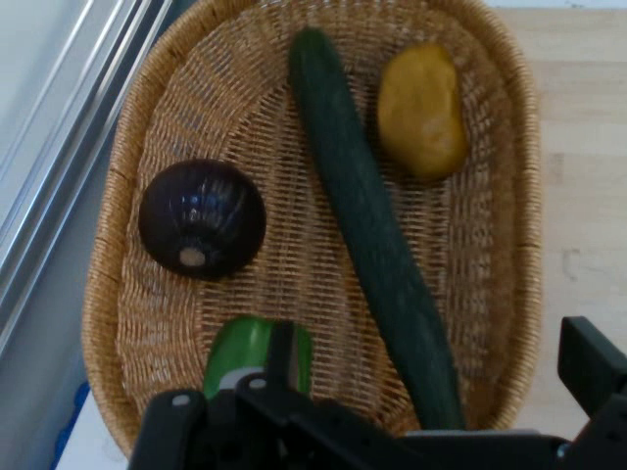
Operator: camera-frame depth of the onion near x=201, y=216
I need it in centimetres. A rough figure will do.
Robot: Around 36 centimetres.
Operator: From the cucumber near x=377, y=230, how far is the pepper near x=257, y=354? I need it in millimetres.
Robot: Around 102 millimetres.
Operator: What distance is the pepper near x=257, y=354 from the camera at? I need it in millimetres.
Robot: Around 334 millimetres.
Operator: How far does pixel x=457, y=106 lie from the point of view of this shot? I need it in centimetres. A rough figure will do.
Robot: Around 37 centimetres.
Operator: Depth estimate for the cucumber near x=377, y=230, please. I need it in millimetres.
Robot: Around 357 millimetres.
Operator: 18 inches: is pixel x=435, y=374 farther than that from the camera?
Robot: No.
